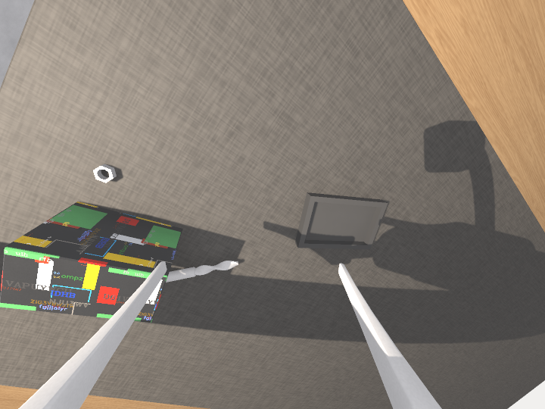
1. Identify the one closer to the camera: the tray @ x=339, y=222 or the nut @ x=100, y=175. Return JSON.
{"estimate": "nut"}
2. Identify the one closer to the camera: the box @ x=87, y=263 or point x=247, y=386. Return JSON.
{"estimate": "box @ x=87, y=263"}
3. Identify the one closer to the camera: point x=338, y=382 or point x=320, y=100. Return JSON.
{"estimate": "point x=320, y=100"}
